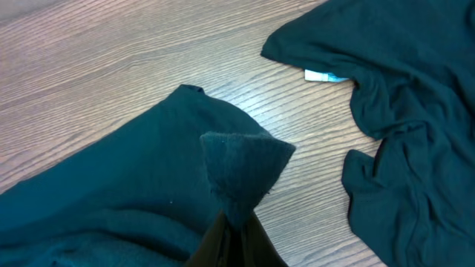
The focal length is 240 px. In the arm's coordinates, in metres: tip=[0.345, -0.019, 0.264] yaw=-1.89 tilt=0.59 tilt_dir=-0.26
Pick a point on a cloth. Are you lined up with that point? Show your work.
Cloth: at (119, 208)
Going straight down, the gripper lands at: (243, 184)
Error right in the image ≈ -0.184 m
Error up in the image ≈ -0.037 m
Image right, in the arm's axes = (cos(yaw), sin(yaw)) = (cos(-1.89), sin(-1.89)) = (-0.314, -0.949)
Image up, in the arm's axes = (-sin(yaw), cos(yaw)) = (0.949, -0.314)
Move = error right × image right + error up × image up = -0.184 × (-0.314, -0.949) + (-0.037) × (0.949, -0.314) = (0.023, 0.186) m
Goal = tip + move = (0.345, -0.019) + (0.023, 0.186) = (0.368, 0.167) m
Length of the move = √(0.023² + 0.186²) = 0.187 m
Lined up (within 0.02 m)? 0.187 ≥ 0.02, so no
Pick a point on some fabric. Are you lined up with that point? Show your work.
Fabric: at (393, 44)
Going straight down, the gripper lands at: (243, 184)
Error right in the image ≈ 0.223 m
Error up in the image ≈ 0.205 m
Image right, in the arm's axes = (cos(yaw), sin(yaw)) = (cos(-1.89), sin(-1.89)) = (-0.314, -0.949)
Image up, in the arm's axes = (-sin(yaw), cos(yaw)) = (0.949, -0.314)
Move = error right × image right + error up × image up = 0.223 × (-0.314, -0.949) + 0.205 × (0.949, -0.314) = (0.125, -0.276) m
Goal = tip + move = (0.345, -0.019) + (0.125, -0.276) = (0.470, -0.295) m
Length of the move = √(0.125² + (-0.276)²) = 0.303 m
Lined up (within 0.02 m)? 0.303 ≥ 0.02, so no
